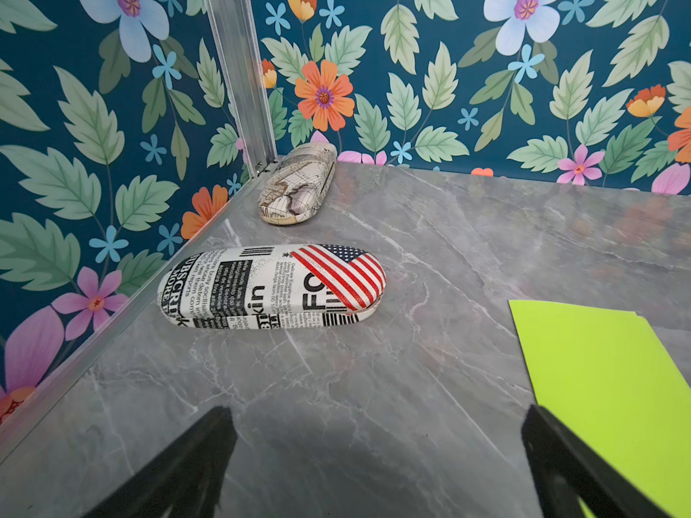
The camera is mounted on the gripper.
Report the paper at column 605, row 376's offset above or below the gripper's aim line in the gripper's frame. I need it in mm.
82 down
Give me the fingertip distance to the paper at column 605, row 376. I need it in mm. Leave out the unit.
197
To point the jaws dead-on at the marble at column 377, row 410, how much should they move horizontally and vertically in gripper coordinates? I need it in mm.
3 to the left / 82 down
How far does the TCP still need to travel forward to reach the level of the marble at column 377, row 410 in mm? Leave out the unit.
65
